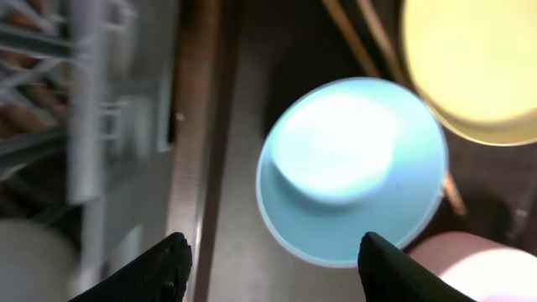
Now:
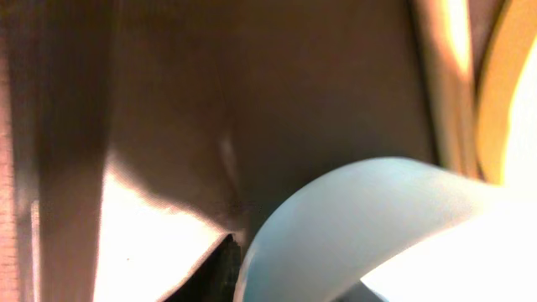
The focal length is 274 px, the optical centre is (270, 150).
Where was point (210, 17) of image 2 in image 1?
[267, 45]
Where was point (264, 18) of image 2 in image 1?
[288, 43]
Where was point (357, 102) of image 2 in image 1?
[338, 74]
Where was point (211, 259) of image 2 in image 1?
on the gripper
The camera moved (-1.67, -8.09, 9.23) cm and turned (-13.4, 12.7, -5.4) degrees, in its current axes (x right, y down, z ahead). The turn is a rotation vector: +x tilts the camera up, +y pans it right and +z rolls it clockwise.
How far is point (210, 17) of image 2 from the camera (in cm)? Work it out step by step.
Match in image 1: (267, 45)
Lens distortion: small
Corrected for the turn = (267, 45) rotated by (13.4, -12.7, 5.4) degrees = (215, -44)
Parallax in y = -44 − 17 = -61 px
Pixels from centre = -44 − 150 = -194 px
Depth = (focal length × move down − pixels from centre × move ahead) / parallax = (274 × (-8.09) − (-194) × 9.23) / (-61) = (-2216.66 − (-1790.62)) / (-61) = -426.04 / (-61) = 7.0 cm
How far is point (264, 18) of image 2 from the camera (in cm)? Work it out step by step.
Match in image 1: (288, 43)
Lens distortion: small
Corrected for the turn = (288, 43) rotated by (13.4, -12.7, 5.4) degrees = (240, -42)
Parallax in y = -42 − 18 = -60 px
Pixels from centre = -42 − 150 = -192 px
Depth = (focal length × move down − pixels from centre × move ahead) / parallax = (274 × (-8.09) − (-192) × 9.23) / (-60) = (-2216.66 − (-1772.16)) / (-60) = -444.5 / (-60) = 7.4 cm
